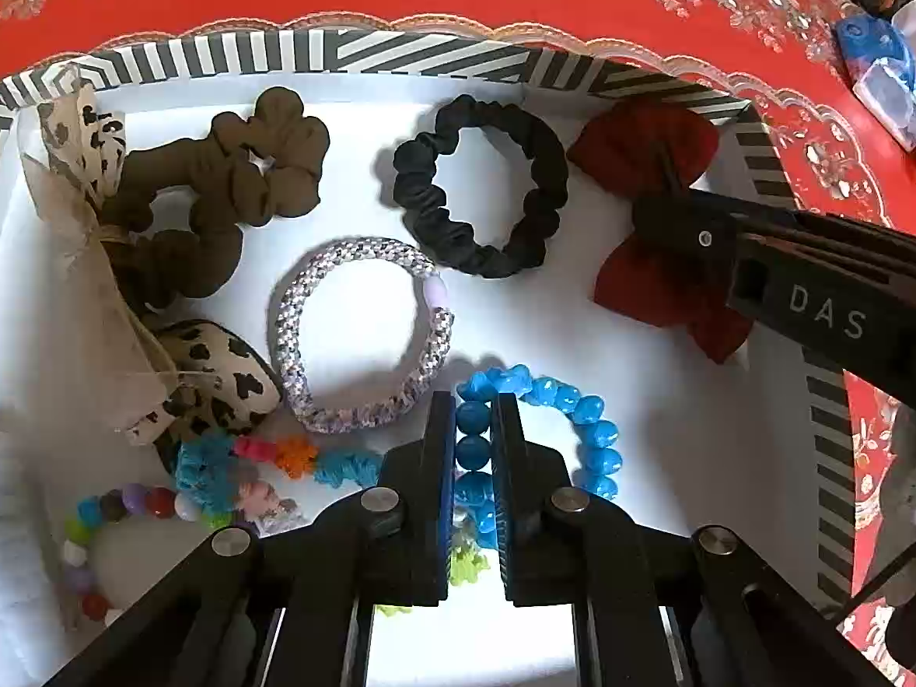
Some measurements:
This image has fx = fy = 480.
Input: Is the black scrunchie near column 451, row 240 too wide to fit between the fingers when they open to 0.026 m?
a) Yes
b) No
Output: a
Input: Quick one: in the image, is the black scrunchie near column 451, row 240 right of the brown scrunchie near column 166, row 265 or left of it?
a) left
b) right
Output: b
